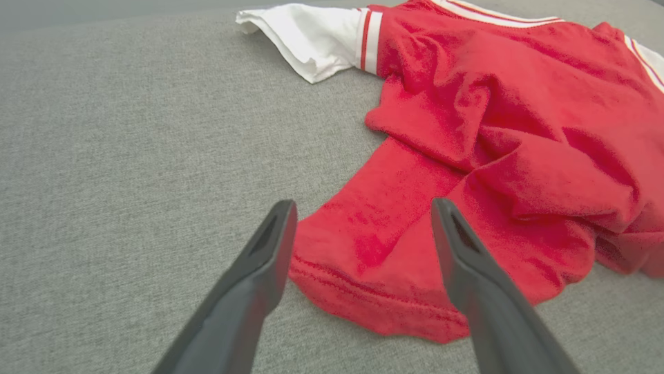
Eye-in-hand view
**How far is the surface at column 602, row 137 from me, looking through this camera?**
Roughly 7.3in from the viewpoint.

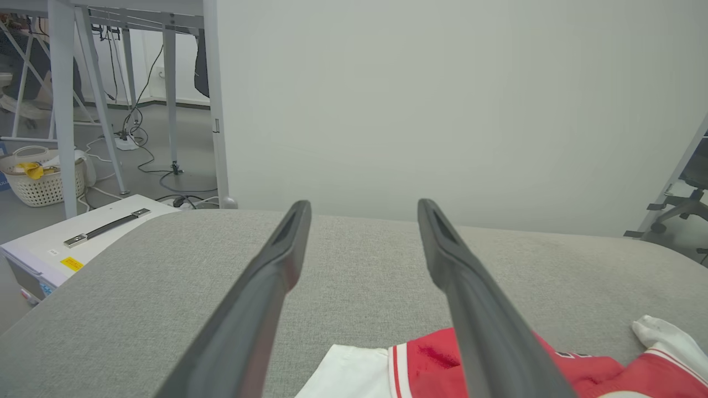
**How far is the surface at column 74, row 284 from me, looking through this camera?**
Roughly 10.9in from the viewpoint.

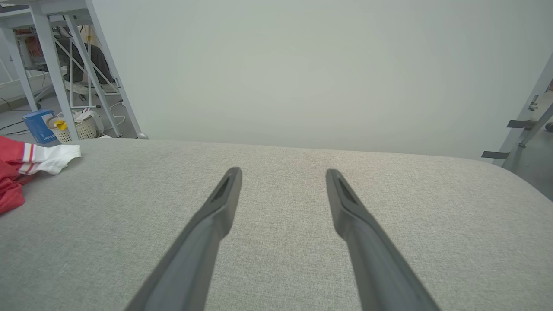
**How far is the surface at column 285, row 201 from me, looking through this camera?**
Roughly 11.5in from the viewpoint.

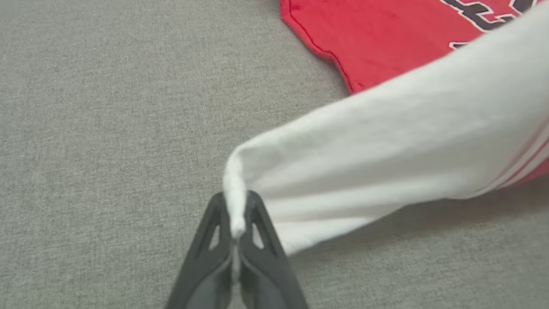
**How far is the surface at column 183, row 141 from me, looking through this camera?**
Roughly 7.4in from the viewpoint.

